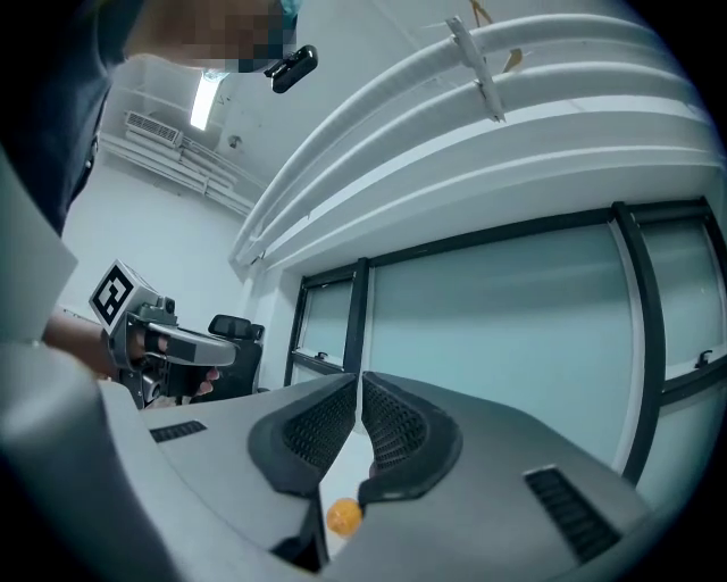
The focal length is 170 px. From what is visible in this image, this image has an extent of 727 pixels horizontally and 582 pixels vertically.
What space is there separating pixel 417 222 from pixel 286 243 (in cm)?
141.2

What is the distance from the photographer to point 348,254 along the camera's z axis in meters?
1.35

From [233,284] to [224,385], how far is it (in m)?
1.77

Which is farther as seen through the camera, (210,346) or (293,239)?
(293,239)

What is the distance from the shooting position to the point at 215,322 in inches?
42.84

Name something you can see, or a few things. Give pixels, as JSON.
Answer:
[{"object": "food", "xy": [343, 515]}]

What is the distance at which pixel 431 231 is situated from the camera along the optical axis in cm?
94.7

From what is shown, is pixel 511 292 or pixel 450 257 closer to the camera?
pixel 511 292

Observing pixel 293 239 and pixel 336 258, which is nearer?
pixel 336 258

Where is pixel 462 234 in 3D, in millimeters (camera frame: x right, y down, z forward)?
(598, -318, 918)

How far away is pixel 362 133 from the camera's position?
140.4cm

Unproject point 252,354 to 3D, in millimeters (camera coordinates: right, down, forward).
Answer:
(-889, 534, 1199)

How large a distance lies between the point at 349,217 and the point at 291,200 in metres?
1.45

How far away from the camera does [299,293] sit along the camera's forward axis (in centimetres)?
192.1

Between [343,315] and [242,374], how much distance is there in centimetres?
95.3

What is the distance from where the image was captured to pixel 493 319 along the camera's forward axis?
2.439 ft

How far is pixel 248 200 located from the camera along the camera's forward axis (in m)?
2.12

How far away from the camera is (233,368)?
1.05 meters
